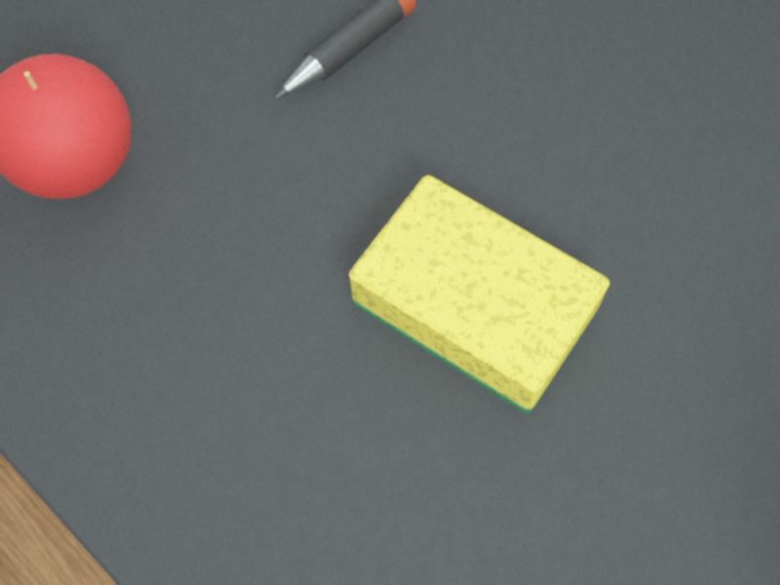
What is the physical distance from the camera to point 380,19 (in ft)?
1.728

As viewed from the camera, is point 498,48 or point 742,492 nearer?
point 742,492

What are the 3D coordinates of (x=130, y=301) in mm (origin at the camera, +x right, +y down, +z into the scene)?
(-127, 5, 475)

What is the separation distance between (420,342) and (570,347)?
0.070 metres

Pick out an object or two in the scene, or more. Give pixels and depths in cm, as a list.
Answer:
- marker (346, 43): 51.9 cm

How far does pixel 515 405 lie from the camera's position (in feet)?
1.466

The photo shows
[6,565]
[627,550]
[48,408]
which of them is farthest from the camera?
[6,565]

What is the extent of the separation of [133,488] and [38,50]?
0.259 metres

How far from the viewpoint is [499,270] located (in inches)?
17.41

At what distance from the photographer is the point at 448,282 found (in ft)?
1.444

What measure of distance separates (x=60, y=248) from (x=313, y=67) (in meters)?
0.160

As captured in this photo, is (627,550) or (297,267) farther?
(297,267)

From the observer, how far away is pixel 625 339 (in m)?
0.464

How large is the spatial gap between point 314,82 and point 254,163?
0.184ft

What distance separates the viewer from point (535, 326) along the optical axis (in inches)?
16.96

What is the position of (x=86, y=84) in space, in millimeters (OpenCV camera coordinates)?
(-143, -98, 458)

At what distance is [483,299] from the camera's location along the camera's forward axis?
17.18 inches

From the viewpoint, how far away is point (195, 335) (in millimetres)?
467
